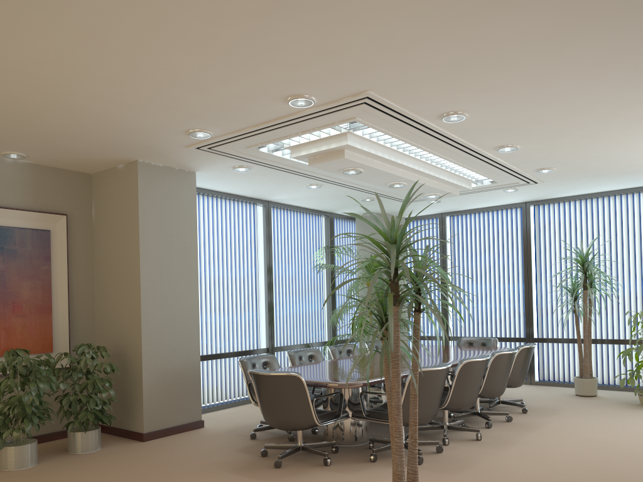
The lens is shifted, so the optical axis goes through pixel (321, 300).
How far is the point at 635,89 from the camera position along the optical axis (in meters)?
4.32

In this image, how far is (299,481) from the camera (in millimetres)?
4489

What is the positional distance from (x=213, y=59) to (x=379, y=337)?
2145 millimetres

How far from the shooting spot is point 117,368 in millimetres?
5951

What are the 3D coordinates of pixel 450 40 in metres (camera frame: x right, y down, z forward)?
(0.80, -1.60, 3.42)

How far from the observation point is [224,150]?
565cm

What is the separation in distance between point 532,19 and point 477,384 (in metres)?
3.48

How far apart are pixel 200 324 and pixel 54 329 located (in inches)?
76.5

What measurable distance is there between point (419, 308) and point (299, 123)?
2559 mm

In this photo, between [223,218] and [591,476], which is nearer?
[591,476]

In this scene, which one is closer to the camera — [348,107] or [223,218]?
[348,107]

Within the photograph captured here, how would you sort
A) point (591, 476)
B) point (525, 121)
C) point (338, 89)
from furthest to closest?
point (525, 121)
point (591, 476)
point (338, 89)

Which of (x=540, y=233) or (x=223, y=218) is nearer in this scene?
(x=223, y=218)

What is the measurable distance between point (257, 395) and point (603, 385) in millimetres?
6107

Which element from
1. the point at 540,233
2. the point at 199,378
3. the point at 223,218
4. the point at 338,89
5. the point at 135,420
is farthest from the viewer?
the point at 540,233

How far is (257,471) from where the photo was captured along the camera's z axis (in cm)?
477

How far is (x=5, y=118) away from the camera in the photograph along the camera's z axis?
461cm

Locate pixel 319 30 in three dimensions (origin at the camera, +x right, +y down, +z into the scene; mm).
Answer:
(-9, -1586, 3257)

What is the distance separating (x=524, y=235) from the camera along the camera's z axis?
30.3ft

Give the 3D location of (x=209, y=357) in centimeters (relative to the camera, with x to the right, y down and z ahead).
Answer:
(-153, 79, 756)

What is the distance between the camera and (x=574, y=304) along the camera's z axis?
8.15 meters

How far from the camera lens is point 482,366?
18.3 feet

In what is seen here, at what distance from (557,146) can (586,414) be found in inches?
127
